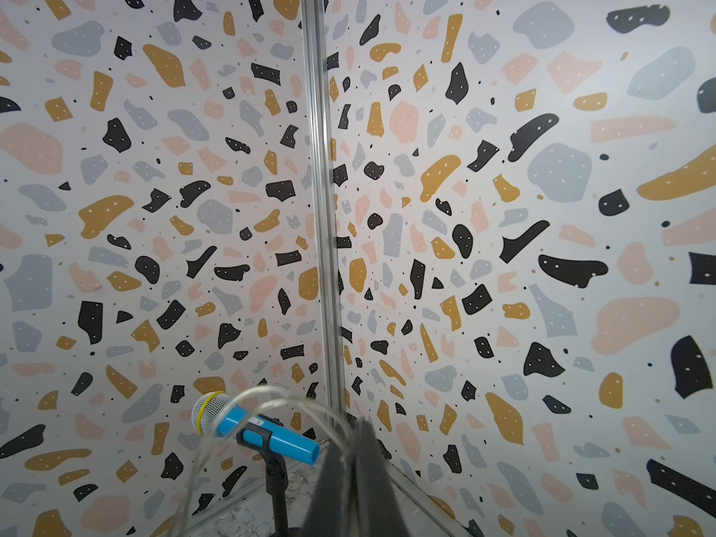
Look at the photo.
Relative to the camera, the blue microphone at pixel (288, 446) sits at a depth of 13.4 inches.
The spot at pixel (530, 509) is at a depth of 15.1 inches.
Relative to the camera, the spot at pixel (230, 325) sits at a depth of 21.6 inches.
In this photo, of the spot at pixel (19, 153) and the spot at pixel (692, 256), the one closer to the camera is the spot at pixel (692, 256).
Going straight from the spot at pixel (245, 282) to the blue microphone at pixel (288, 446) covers 11.9 inches.
